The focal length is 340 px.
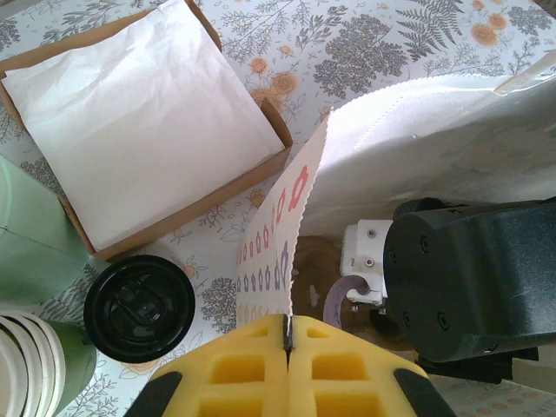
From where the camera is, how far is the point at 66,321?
30.8 cm

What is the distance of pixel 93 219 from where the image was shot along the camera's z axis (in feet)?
0.96

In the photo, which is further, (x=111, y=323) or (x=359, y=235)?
(x=111, y=323)

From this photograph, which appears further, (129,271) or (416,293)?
(129,271)

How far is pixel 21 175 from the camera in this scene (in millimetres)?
227

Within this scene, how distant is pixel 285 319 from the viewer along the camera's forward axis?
87 millimetres

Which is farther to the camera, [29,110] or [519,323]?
[29,110]

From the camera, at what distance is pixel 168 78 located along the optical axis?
345mm

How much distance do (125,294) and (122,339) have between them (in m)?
0.04

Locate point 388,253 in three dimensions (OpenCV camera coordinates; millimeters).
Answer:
(49, 20, 153)

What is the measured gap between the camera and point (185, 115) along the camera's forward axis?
1.106 feet

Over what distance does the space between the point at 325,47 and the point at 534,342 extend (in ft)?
1.42

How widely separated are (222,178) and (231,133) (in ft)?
0.16

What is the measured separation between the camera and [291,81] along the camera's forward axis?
0.42 meters

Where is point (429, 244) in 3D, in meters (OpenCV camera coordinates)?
(0.052, 0.012, 0.118)

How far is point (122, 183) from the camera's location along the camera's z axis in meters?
0.31

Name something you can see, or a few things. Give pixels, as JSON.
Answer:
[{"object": "paper bag", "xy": [417, 148]}]

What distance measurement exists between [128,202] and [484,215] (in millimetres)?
282
